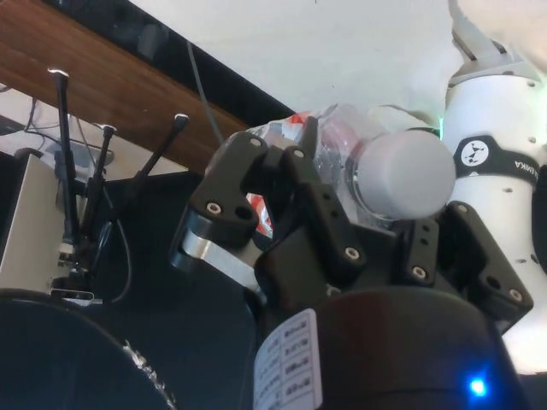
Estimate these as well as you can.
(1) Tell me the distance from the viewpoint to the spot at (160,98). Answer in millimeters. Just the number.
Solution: 1088
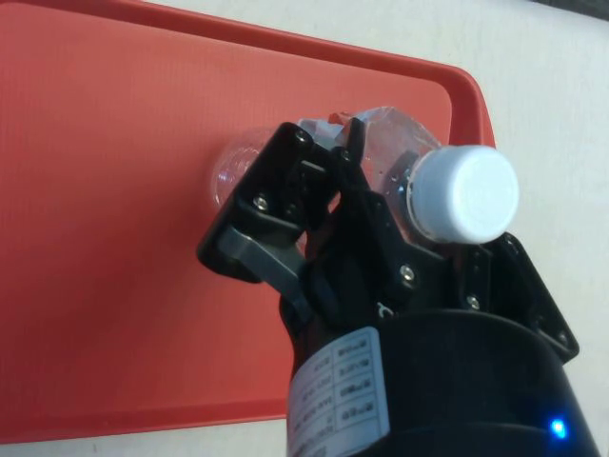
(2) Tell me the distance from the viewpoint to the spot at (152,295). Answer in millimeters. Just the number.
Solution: 370
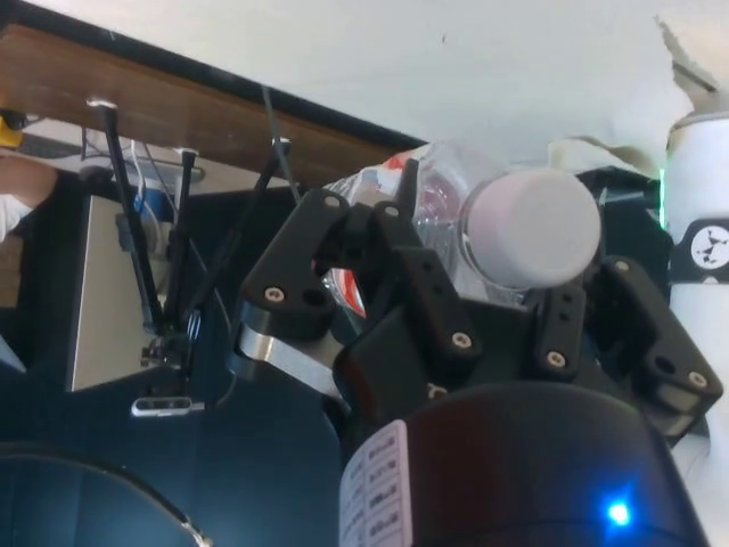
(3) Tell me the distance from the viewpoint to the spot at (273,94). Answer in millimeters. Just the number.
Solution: 882
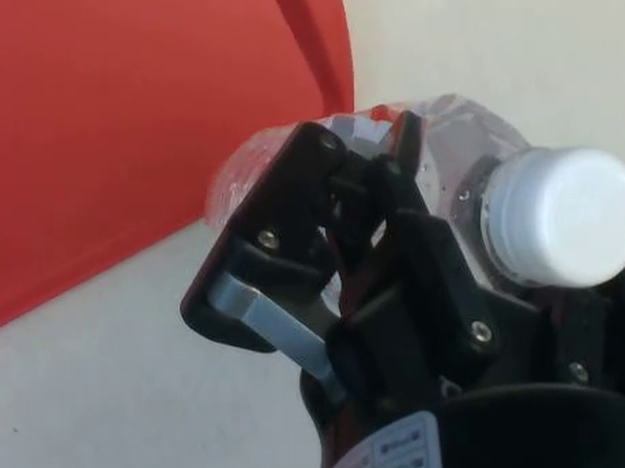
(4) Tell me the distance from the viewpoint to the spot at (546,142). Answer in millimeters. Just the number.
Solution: 539
